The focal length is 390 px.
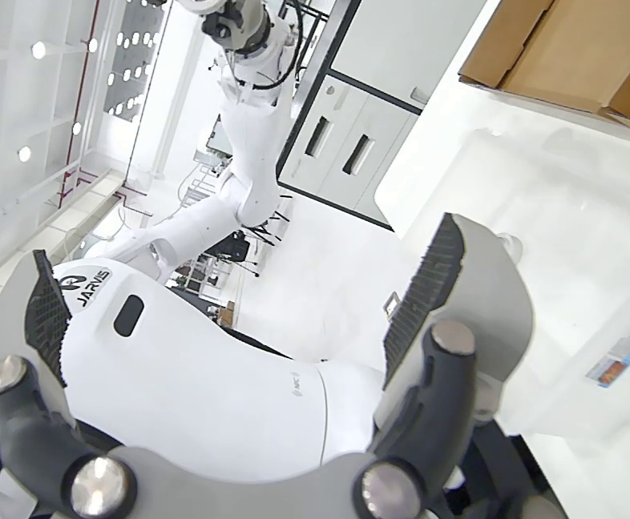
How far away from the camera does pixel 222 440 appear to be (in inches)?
15.37

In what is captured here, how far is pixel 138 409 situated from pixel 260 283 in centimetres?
451.4

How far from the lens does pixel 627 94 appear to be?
1.190 ft

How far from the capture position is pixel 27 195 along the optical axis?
5.046m

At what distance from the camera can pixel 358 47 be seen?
98.5 cm

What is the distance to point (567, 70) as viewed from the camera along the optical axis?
1.692 feet

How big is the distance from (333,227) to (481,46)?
9.603ft

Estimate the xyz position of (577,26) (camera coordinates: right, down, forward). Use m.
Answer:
(0.347, -0.307, 0.524)

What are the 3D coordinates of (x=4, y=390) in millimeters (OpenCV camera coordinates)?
(-62, 27, 69)

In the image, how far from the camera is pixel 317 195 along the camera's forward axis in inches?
47.69

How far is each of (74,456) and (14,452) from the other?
0.012m

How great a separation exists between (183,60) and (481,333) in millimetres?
6652

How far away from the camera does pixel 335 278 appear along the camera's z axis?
317.2 cm

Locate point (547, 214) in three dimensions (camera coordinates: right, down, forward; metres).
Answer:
(0.264, -0.052, 0.480)

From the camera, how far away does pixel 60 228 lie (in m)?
5.616

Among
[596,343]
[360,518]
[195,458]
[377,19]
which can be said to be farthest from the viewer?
[377,19]

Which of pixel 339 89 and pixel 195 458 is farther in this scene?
pixel 339 89

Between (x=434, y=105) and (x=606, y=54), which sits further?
(x=434, y=105)

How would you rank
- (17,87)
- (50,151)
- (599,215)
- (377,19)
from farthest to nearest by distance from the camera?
(50,151) > (17,87) > (377,19) > (599,215)

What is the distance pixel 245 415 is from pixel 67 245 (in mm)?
6473

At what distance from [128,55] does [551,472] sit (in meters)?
6.936

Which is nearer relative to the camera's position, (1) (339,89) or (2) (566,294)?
(2) (566,294)

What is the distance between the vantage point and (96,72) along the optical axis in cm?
542.6
